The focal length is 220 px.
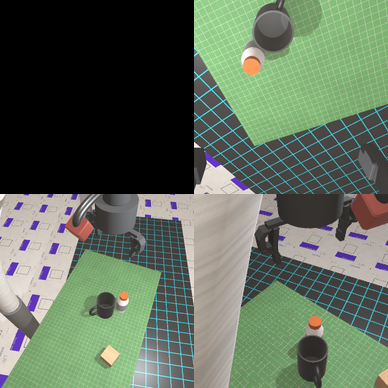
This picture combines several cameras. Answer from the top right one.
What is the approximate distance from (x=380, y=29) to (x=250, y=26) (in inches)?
10.29

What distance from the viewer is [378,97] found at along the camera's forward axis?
0.54 metres

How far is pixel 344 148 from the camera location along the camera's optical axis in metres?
0.61

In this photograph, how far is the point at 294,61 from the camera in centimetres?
47.3

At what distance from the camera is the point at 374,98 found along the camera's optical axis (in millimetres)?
538

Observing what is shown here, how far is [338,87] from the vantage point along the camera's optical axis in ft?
1.69

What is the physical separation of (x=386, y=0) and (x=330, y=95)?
0.718 ft

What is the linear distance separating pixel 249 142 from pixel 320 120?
0.20 metres

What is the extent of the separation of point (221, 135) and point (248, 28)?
29.3cm

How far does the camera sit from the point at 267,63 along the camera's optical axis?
0.47 m

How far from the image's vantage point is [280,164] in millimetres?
627

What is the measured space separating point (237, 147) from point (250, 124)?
9.0 centimetres

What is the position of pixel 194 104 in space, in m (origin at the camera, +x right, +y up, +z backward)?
(-0.235, -0.018, -0.506)

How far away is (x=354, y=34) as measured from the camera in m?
0.46

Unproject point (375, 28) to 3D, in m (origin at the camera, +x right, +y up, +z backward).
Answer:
(0.167, 0.137, -0.454)

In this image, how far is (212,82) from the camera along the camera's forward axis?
48.2 cm

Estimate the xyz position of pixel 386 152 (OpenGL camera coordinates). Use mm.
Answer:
(261, -152, -630)
